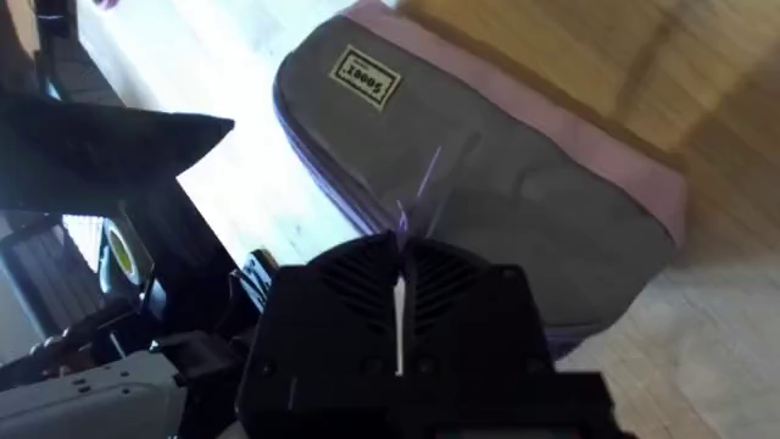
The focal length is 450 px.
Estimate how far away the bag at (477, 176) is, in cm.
22.0
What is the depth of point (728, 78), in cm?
18.4
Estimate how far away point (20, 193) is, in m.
0.190
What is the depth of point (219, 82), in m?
0.443
